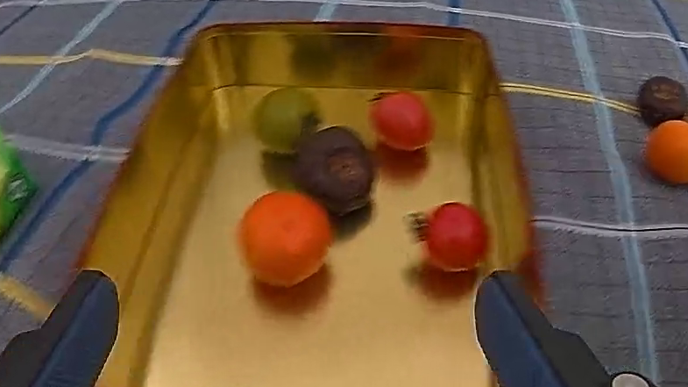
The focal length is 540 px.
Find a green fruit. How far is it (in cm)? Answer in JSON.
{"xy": [286, 114], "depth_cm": 28.6}
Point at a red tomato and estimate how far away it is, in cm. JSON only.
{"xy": [400, 121], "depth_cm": 28.7}
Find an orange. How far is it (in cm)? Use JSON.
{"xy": [284, 237], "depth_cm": 22.3}
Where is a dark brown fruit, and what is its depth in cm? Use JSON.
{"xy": [334, 158], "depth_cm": 26.1}
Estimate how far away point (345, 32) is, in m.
0.32
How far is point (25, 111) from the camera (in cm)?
35.7
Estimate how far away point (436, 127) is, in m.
0.32
